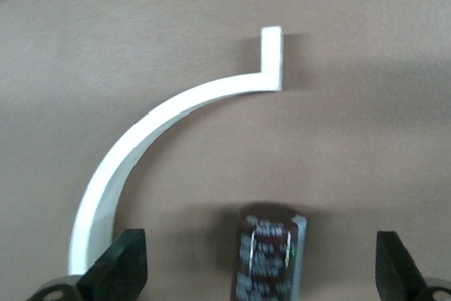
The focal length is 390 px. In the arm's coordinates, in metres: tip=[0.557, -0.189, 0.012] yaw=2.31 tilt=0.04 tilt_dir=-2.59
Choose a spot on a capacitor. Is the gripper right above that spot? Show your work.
Capacitor: pixel (267, 269)
Spot straight below the gripper: (260, 252)
Offset right in the image ≈ 0.002 m
Offset up in the image ≈ -0.003 m
Image right, in the arm's axes = (cos(yaw), sin(yaw)) = (cos(2.31), sin(2.31)) = (-0.674, 0.739)
Image up, in the arm's axes = (-sin(yaw), cos(yaw)) = (-0.739, -0.674)
Move = offset right × image right + offset up × image up = 0.002 × (-0.674, 0.739) + (-0.003) × (-0.739, -0.674) = (0.001, 0.004) m
Goal = tip + move = (0.557, -0.189) + (0.001, 0.004) = (0.558, -0.185) m
Distance to move = √(0.001² + 0.004²) = 0.004 m
Lined up (within 0.02 m)? 0.004 < 0.02, so yes
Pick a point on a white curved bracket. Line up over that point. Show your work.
White curved bracket: pixel (161, 131)
Spot straight below the gripper: (260, 252)
Offset right in the image ≈ -0.043 m
Offset up in the image ≈ 0.050 m
Image right, in the arm's axes = (cos(yaw), sin(yaw)) = (cos(2.31), sin(2.31)) = (-0.674, 0.739)
Image up, in the arm's axes = (-sin(yaw), cos(yaw)) = (-0.739, -0.674)
Move = offset right × image right + offset up × image up = -0.043 × (-0.674, 0.739) + 0.050 × (-0.739, -0.674) = (-0.008, -0.065) m
Goal = tip + move = (0.557, -0.189) + (-0.008, -0.065) = (0.549, -0.254) m
Distance to move = √((-0.008)² + (-0.065)²) = 0.065 m
Already lined up (within 0.02 m)? 0.065 ≥ 0.02, so no
